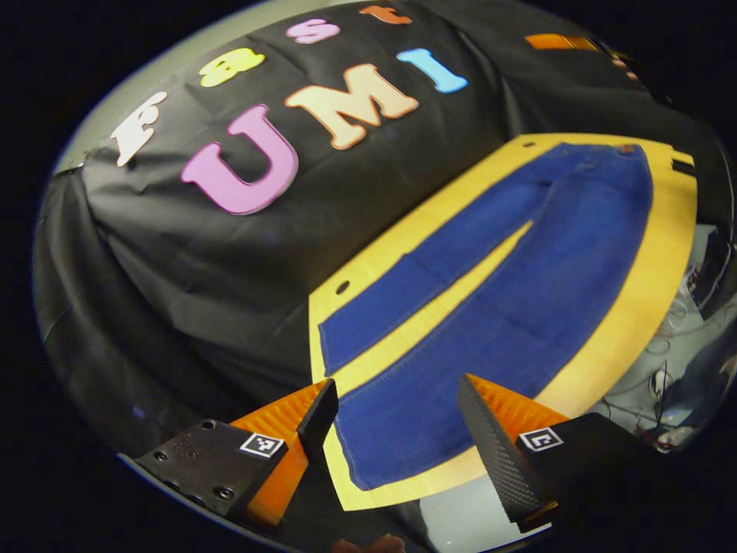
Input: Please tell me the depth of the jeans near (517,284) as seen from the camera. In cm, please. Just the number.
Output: 31.5
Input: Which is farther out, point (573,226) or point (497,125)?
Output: point (497,125)
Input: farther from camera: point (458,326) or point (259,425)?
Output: point (458,326)
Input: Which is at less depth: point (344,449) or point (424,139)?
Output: point (344,449)
